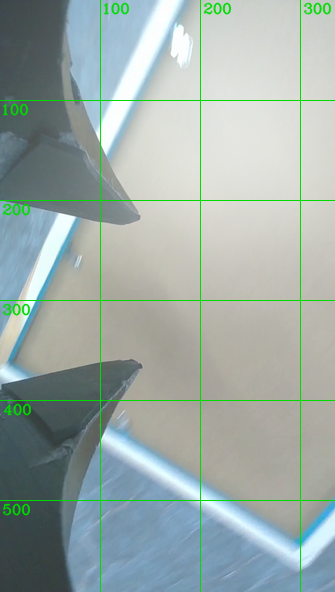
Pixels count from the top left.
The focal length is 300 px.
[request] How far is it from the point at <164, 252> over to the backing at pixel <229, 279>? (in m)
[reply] 0.057 meters.
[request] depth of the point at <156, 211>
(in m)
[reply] 0.238 meters.
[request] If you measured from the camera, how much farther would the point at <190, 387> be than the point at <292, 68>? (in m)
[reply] 0.057 meters.
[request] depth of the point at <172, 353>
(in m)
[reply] 0.259 meters.
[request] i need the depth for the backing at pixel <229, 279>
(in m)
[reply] 0.239 meters.
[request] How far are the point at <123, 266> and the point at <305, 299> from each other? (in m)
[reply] 0.147 meters.
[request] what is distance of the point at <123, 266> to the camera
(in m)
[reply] 0.250 meters.
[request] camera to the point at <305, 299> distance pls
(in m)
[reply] 0.234 meters.
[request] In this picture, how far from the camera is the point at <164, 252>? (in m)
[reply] 0.243 meters.
